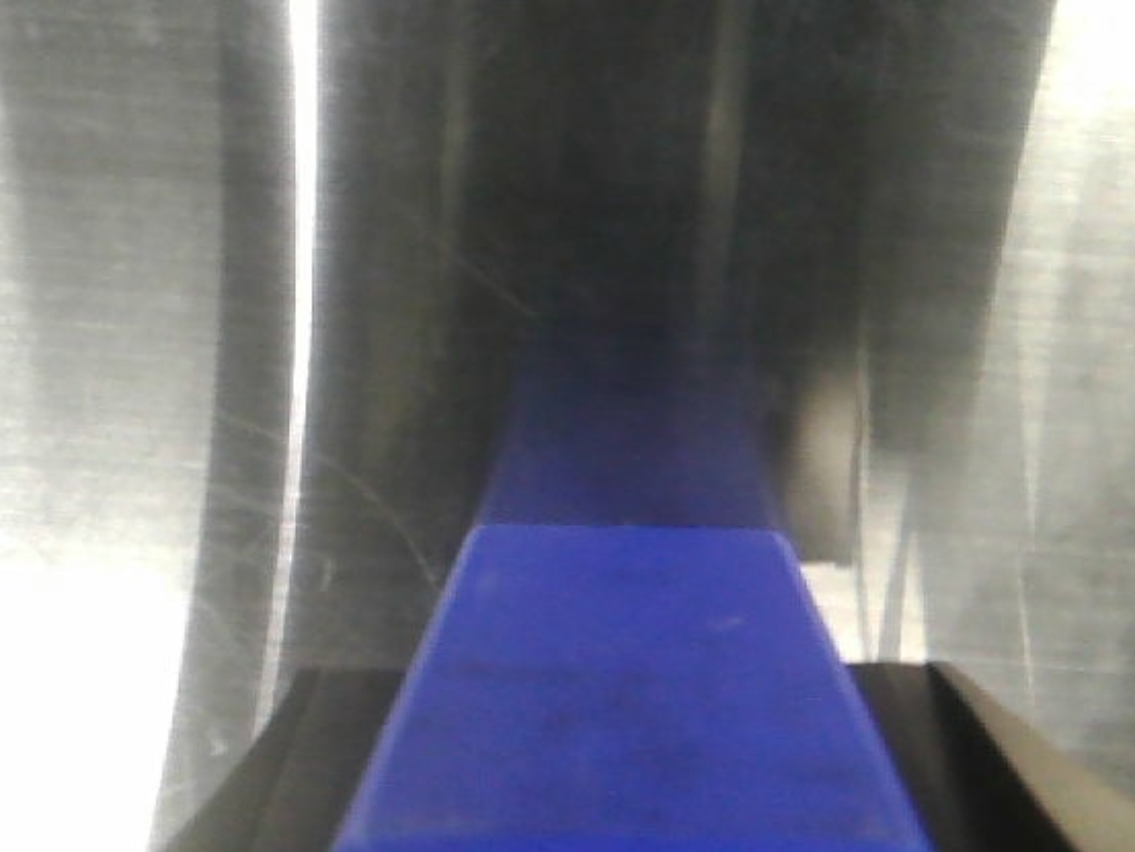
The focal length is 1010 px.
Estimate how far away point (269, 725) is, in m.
0.096
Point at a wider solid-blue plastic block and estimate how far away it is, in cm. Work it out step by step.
Location: (631, 781)
Endpoints: (374, 755), (885, 755)
Size in pixels = 885 − 374 = 511 px
Actual size ≈ 3.8 cm
Distance = focal length × actual size / size in pixels = 1010 × 3.8 / 511 = 7.5 cm
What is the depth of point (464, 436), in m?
0.140
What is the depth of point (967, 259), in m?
0.133
